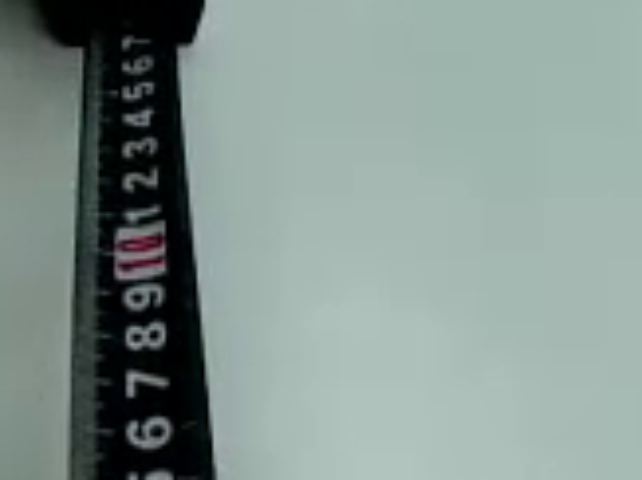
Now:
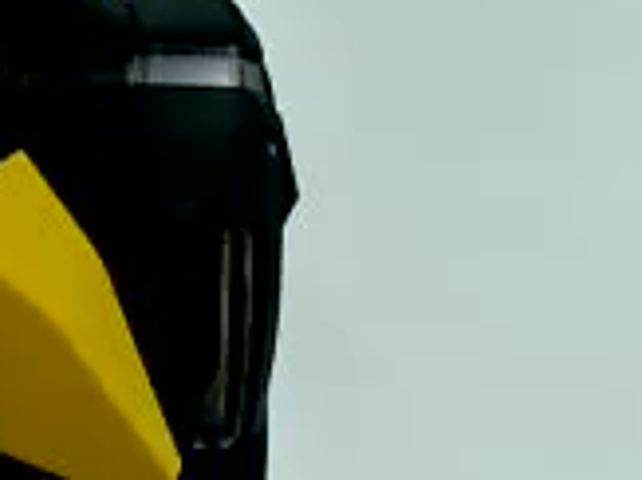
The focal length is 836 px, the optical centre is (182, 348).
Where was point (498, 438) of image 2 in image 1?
[400, 10]
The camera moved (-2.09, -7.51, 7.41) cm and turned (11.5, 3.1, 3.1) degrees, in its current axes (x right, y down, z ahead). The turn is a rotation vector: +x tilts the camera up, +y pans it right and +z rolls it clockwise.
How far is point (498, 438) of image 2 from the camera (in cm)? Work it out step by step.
Same point in image 1: (400, 10)
Lens distortion: too large to triangulate
Depth by eye ≈ 17.1 cm
